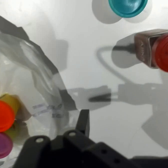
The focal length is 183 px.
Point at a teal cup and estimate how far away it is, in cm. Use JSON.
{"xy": [128, 7], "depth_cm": 23.2}
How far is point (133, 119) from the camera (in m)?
0.351
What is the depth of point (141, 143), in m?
0.371
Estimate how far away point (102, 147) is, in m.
0.095
